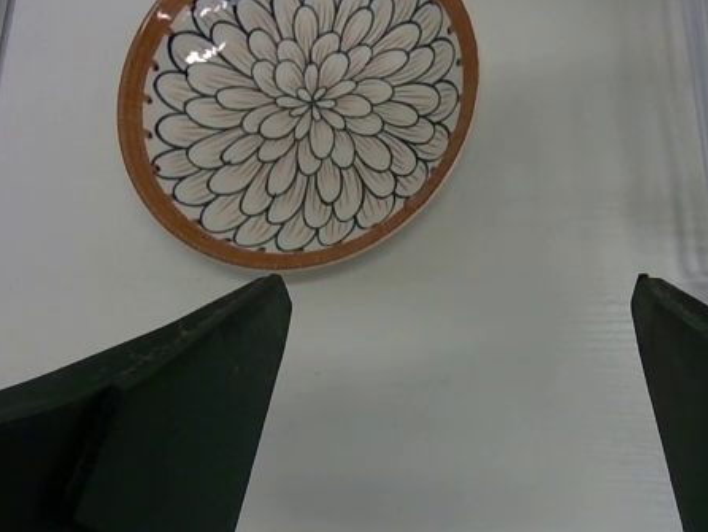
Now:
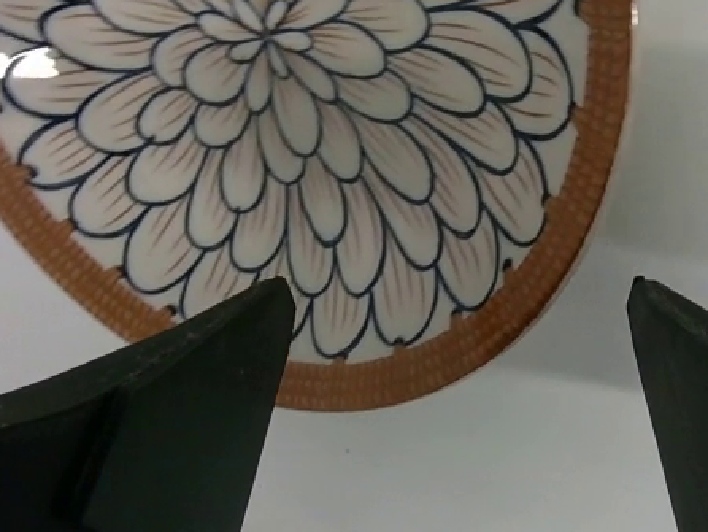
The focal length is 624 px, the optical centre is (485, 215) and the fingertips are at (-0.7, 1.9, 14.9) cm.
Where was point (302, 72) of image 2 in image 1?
[328, 117]
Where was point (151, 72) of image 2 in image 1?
[239, 127]
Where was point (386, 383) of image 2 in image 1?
[364, 241]
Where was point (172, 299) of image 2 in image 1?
[228, 236]
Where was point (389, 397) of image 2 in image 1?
[364, 245]
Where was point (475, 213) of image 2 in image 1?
[414, 163]
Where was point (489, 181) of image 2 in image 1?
[420, 148]
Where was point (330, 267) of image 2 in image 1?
[330, 213]
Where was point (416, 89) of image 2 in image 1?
[386, 119]
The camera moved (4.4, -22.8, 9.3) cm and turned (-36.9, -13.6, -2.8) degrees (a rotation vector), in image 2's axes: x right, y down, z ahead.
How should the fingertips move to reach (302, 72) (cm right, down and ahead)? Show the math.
Same point in image 1: (328, 117)
Lens distortion: small
Without the rotation = (328, 117) rotated by (36.9, 13.6, 2.8) degrees = (472, -421)
Parallax in y = -421 − 72 = -493 px
Pixels from centre = -421 − 215 = -636 px
Depth = (focal length × move down − pixels from centre × move ahead) / parallax = (624 × (-22.8) − (-636) × 9.3) / (-493) = (-14227.2 − (-5914.8)) / (-493) = -8312.4 / (-493) = 16.9 cm
Right of the camera = (x − centre x) × depth / focal length = (302 − 485) × 16.9 / 624 = -5.0 cm
Down from the camera = (y − centre y) × depth / focal length = (72 − 215) × 16.9 / 624 = -3.9 cm
Offset = (right, down, depth) − fingertips = (-5.0, -3.9, 16.9) − (-0.7, 1.9, 14.9) = (-4.3, -5.8, 2.0) cm
Is that point where the fingertips would close? no
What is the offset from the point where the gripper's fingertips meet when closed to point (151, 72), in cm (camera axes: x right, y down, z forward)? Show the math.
Same point in image 1: (239, 127)
Lens distortion: small
Without the rotation = (239, 127) rotated by (36.9, 13.6, 2.8) degrees = (361, -392)
Parallax in y = -392 − 72 = -464 px
Pixels from centre = -392 − 215 = -607 px
Depth = (focal length × move down − pixels from centre × move ahead) / parallax = (624 × (-22.8) − (-607) × 9.3) / (-464) = (-14227.2 − (-5645.1)) / (-464) = -8582.1 / (-464) = 18.5 cm
Right of the camera ≈ -10.1 cm
Down from the camera ≈ -4.3 cm
Offset = (right, down, depth) − fingertips = (-10.1, -4.3, 18.5) − (-0.7, 1.9, 14.9) = (-9.4, -6.2, 3.6) cm
Is that point where the fingertips would close? no
